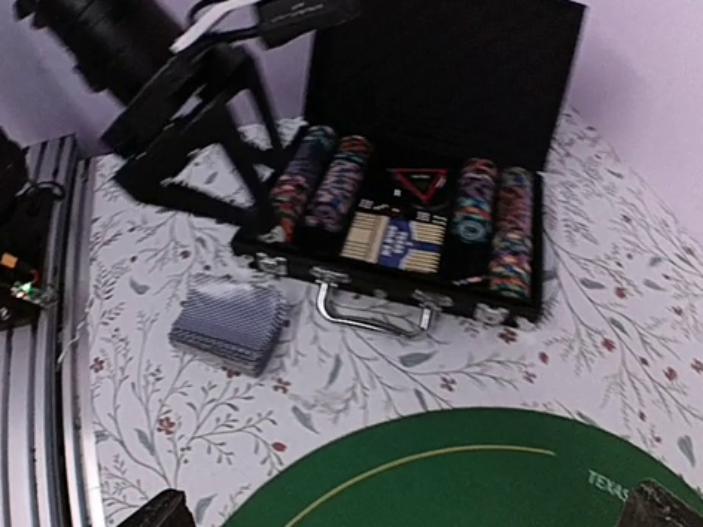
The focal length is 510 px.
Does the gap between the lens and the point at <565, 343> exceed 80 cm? No.
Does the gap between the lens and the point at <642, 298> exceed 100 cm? No.
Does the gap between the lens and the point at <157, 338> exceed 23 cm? Yes.
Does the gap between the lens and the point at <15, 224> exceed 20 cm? Yes.
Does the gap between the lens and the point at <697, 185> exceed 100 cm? No.
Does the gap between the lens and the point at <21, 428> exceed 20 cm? Yes.
